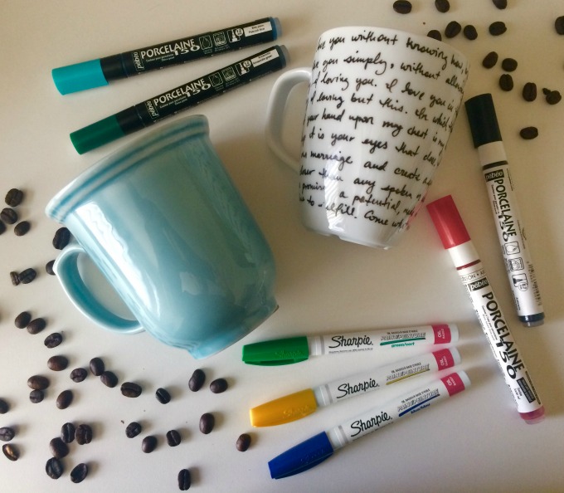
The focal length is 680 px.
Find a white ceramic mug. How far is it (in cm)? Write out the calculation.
Position in the image: (369, 129)
Opposite edges: (337, 236), (401, 31)
Size in the image = sqrt((401 - 337)**2 + (236 - 31)**2) = 215 px
Physical size ~ 10.9 cm
Depth = focal length * physical size / size in the image = 680 * 10.9 / 215 = 34.5 cm
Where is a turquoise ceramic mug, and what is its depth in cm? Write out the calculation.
Position in the image: (167, 241)
Opposite edges: (104, 158), (241, 336)
Size in the image = sqrt((241 - 104)**2 + (336 - 158)**2) = 225 px
Physical size ~ 11.3 cm
Depth = focal length * physical size / size in the image = 680 * 11.3 / 225 = 34.2 cm
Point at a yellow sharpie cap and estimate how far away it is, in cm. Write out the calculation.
Position in the image: (284, 409)
Opposite edges: (250, 420), (314, 399)
Size in the image = sqrt((314 - 250)**2 + (420 - 399)**2) = 67 px
Physical size ~ 4.1 cm
Depth = focal length * physical size / size in the image = 680 * 4.1 / 67 = 41.6 cm
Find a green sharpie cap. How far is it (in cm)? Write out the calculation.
Position in the image: (277, 352)
Opposite edges: (243, 355), (308, 348)
Size in the image = sqrt((308 - 243)**2 + (355 - 348)**2) = 65 px
Physical size ~ 4.0 cm
Depth = focal length * physical size / size in the image = 680 * 4.0 / 65 = 41.8 cm
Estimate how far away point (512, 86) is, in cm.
41.5
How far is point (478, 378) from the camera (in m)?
0.421
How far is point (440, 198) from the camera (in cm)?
41.3
